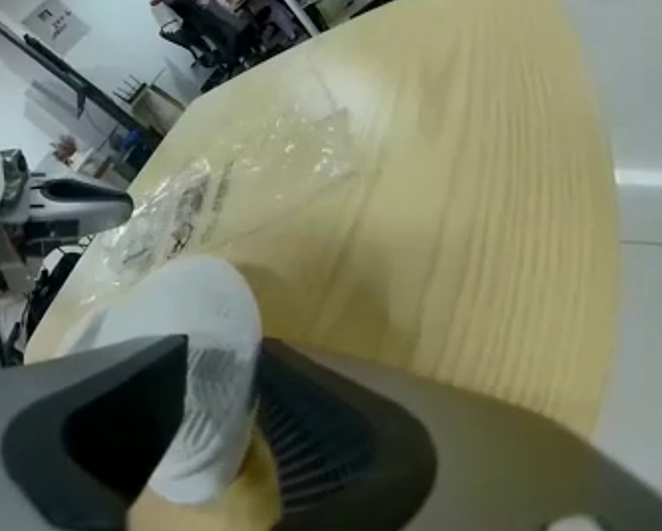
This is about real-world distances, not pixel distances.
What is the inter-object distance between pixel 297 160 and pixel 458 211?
0.424 feet

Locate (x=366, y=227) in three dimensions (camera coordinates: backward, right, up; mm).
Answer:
(-162, 19, 19)

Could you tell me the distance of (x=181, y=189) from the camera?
1.045 ft

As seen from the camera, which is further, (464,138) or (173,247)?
(173,247)

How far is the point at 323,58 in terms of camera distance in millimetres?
276

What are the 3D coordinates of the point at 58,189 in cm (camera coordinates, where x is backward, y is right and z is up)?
(-20.8, -26.3, 6.3)

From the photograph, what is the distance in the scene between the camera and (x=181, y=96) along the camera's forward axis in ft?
8.804

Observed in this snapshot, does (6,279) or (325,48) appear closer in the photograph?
(6,279)

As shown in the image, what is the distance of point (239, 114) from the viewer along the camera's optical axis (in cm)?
33.4

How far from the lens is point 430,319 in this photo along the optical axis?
0.419 feet

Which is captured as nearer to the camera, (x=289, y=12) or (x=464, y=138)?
(x=464, y=138)

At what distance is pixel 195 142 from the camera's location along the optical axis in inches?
14.74

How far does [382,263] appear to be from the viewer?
0.490ft

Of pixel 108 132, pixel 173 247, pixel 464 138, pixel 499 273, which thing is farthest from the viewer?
pixel 108 132

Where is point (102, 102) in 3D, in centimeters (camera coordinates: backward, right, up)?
(-119.9, -127.2, 90.4)

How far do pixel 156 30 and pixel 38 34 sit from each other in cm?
131.2

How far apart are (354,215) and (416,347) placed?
0.076 meters

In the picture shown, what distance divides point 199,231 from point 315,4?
8.547 feet

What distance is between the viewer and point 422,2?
22.1cm

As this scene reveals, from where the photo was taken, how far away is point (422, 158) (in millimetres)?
161

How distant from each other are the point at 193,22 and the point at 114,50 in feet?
4.003

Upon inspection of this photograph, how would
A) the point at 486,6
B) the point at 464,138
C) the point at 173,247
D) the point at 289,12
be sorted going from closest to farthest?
the point at 464,138, the point at 486,6, the point at 173,247, the point at 289,12

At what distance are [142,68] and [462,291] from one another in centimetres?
352.9
